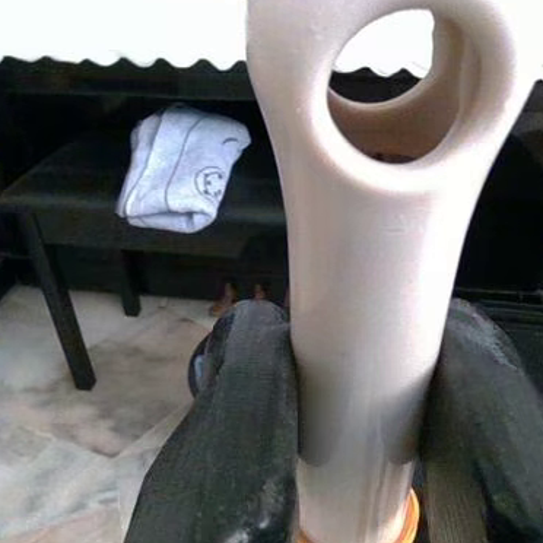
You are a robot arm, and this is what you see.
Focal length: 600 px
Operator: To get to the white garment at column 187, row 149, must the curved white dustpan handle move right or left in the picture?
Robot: left
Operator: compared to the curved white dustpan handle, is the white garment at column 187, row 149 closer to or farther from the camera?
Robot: farther
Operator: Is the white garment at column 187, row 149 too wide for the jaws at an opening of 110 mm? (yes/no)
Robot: yes
